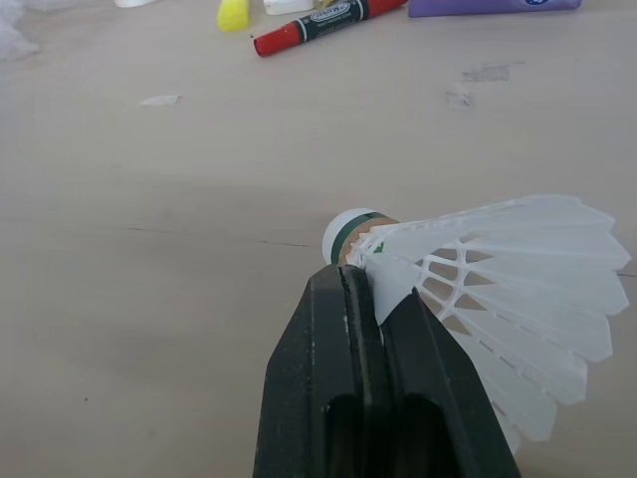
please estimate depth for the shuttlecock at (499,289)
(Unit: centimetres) 10.6 cm
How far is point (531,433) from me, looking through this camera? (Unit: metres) 0.088 m
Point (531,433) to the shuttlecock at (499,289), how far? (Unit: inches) 1.4 in
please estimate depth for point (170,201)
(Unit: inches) 7.1 in
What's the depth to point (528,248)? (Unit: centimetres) 10.4 cm
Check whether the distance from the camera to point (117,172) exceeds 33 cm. No
